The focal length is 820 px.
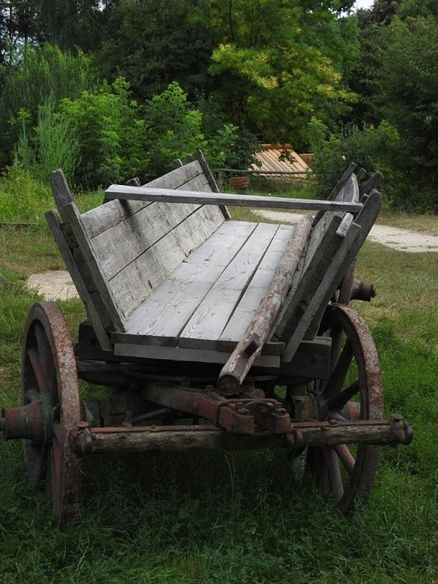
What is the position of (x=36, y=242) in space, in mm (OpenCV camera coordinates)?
(-2105, -567, 9523)

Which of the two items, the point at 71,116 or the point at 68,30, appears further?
the point at 68,30

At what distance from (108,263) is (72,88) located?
1439 centimetres

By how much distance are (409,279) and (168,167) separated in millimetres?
8711

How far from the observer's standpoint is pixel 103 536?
3.00 m

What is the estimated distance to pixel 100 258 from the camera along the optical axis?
321cm

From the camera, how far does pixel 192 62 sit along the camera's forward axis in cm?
2411

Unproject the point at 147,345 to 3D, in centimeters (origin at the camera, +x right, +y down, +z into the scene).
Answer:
(-26, 20, 304)

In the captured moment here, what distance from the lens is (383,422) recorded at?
3055 mm

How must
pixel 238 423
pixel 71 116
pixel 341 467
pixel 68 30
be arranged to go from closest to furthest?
pixel 238 423 < pixel 341 467 < pixel 71 116 < pixel 68 30

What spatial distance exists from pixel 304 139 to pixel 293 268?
21538 millimetres

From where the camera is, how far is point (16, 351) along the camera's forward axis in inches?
216

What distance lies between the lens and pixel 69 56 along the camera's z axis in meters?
18.7

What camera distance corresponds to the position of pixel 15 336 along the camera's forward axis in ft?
18.8

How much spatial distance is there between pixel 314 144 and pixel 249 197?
57.7 ft

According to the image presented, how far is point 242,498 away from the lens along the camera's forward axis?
336 centimetres

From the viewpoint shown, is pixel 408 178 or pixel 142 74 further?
pixel 142 74

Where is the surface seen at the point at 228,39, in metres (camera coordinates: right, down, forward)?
(0.28, -7.45, 24.30)

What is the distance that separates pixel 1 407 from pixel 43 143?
30.5ft

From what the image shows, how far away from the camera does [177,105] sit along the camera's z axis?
17.6 m

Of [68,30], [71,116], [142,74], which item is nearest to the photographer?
[71,116]

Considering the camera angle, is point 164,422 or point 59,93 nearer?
point 164,422

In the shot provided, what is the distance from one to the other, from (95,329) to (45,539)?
0.77m
